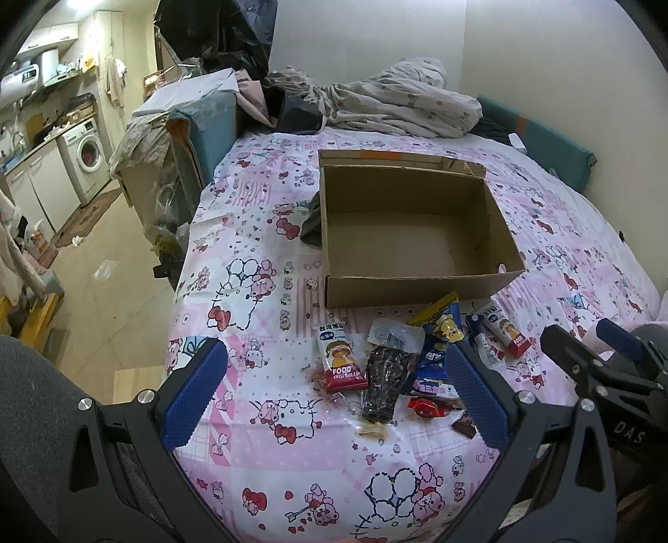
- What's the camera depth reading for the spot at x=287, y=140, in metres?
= 0.840
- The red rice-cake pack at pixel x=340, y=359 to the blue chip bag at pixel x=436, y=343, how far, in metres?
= 0.118
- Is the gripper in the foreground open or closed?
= The gripper is open.
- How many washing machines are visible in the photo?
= One
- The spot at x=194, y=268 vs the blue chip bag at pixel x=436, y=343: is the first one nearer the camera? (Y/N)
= N
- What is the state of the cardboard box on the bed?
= Open and empty
